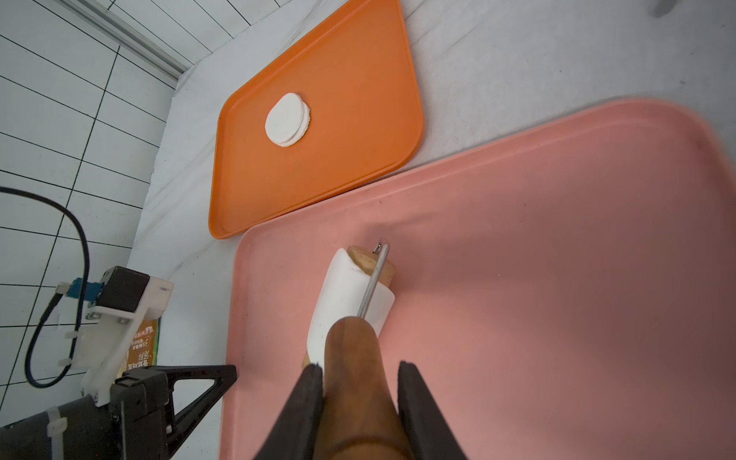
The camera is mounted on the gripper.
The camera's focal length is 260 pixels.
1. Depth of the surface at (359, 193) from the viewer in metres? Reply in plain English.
Looks like 0.237 m.
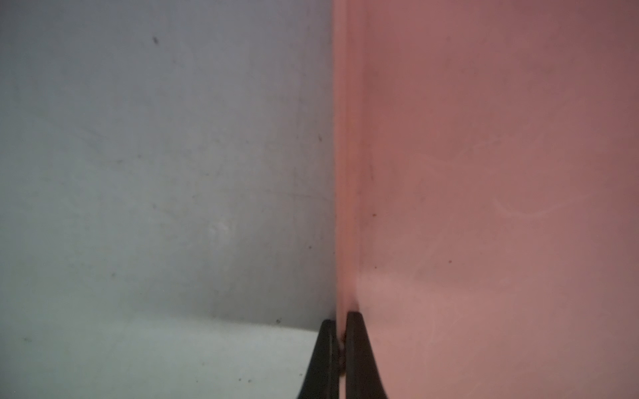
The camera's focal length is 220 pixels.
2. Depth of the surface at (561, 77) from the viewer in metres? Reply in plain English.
Looks like 0.068 m.
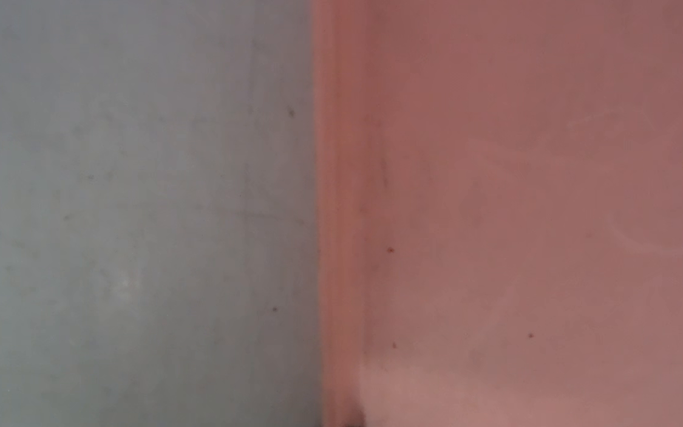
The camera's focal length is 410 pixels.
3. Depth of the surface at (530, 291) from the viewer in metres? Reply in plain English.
Looks like 0.091 m.
